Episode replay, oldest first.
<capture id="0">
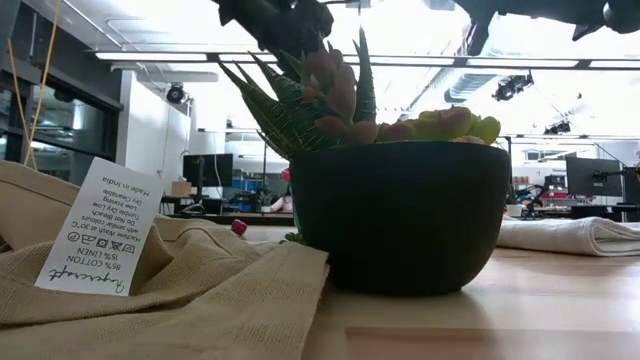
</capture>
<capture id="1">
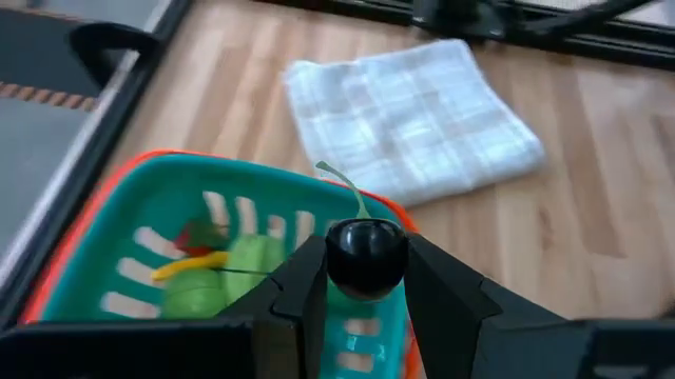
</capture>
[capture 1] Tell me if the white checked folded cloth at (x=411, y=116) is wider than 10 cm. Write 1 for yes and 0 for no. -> 1
